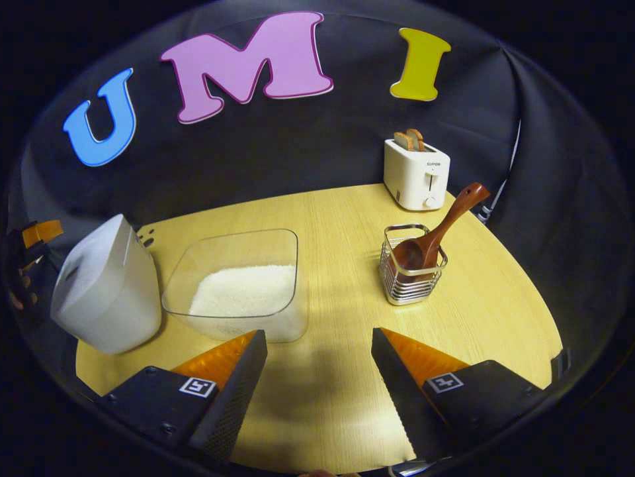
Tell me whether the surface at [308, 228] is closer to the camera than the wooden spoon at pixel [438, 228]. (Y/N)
N
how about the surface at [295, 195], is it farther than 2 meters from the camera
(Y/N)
N
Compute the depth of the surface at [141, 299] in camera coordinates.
26.8 centimeters
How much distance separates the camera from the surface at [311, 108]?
41.6 centimeters
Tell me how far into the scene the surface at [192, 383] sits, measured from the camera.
5.9 centimeters
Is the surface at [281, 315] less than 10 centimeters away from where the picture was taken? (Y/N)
N
